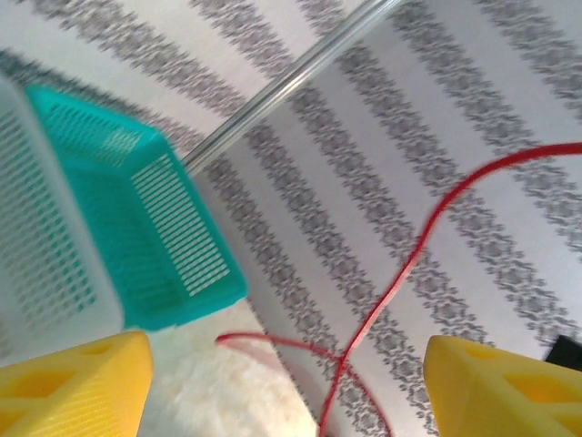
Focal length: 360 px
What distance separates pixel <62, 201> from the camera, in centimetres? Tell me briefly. The range from the camera to pixel <62, 201> is 37.7cm.
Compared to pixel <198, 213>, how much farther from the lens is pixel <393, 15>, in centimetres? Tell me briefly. The front-to-back separation from pixel <198, 213> back to pixel <393, 15> is 11.1cm.
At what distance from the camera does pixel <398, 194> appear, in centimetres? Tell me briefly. The z-distance from the camera to pixel <398, 194> is 73.3cm.
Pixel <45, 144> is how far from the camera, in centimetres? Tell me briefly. The distance from the camera to pixel <45, 144> is 39.7cm.
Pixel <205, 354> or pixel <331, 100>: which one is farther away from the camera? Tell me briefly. Seen from the camera, of pixel <205, 354> and pixel <331, 100> the further one is pixel <331, 100>.
